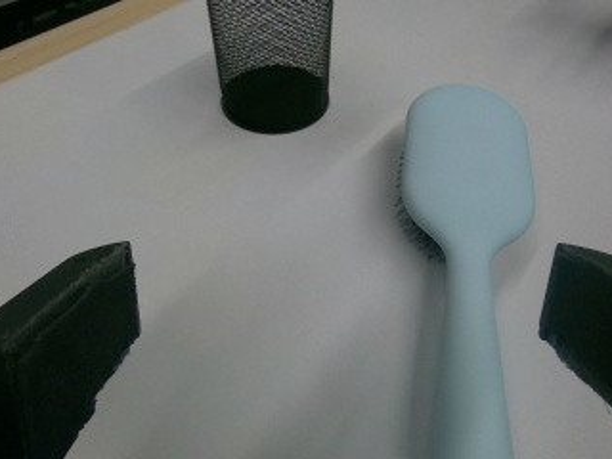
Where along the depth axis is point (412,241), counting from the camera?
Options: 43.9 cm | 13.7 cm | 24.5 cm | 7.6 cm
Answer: 24.5 cm
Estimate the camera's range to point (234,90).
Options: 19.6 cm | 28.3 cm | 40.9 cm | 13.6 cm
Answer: 28.3 cm
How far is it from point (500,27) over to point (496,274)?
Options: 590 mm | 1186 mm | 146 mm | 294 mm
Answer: 294 mm
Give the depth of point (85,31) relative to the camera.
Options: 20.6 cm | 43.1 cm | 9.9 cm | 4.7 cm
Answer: 43.1 cm
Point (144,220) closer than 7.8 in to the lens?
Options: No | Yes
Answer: No
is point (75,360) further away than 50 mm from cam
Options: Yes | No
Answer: Yes
